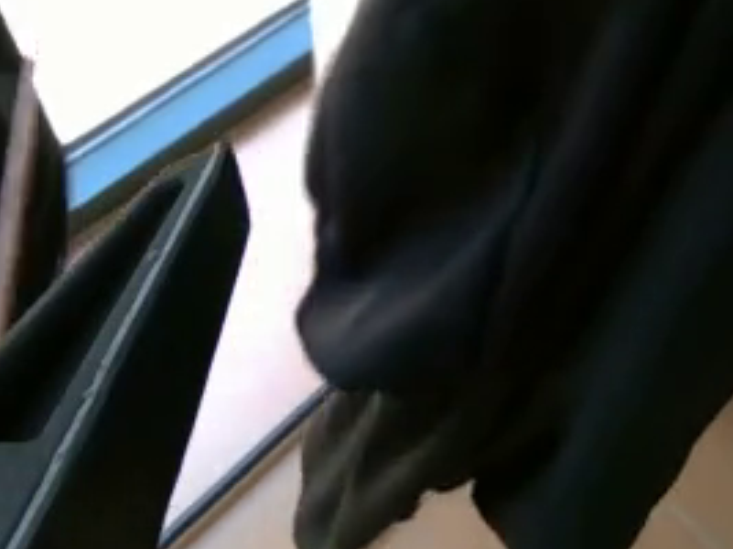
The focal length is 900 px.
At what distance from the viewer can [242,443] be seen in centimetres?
126.7

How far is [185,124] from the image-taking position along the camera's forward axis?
1.38 m

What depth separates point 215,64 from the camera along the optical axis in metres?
1.42

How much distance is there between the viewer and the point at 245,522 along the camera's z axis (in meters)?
1.22

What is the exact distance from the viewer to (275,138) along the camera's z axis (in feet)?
4.74

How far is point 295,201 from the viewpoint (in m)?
1.39

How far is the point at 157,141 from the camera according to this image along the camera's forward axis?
136.7 cm
